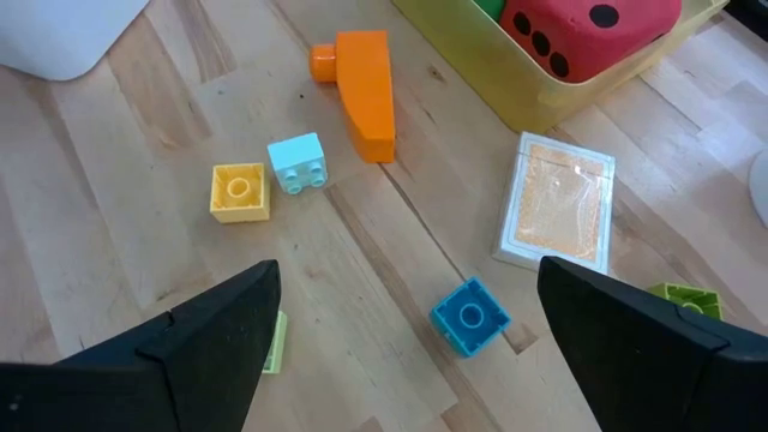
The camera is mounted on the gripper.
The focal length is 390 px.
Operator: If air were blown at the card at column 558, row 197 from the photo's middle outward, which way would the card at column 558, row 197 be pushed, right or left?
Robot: right
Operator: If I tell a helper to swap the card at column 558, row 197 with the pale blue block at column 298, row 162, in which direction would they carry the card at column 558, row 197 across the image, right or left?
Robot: left
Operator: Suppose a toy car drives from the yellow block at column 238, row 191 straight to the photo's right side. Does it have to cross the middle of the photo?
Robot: yes
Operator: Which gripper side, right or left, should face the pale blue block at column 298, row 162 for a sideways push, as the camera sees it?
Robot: left
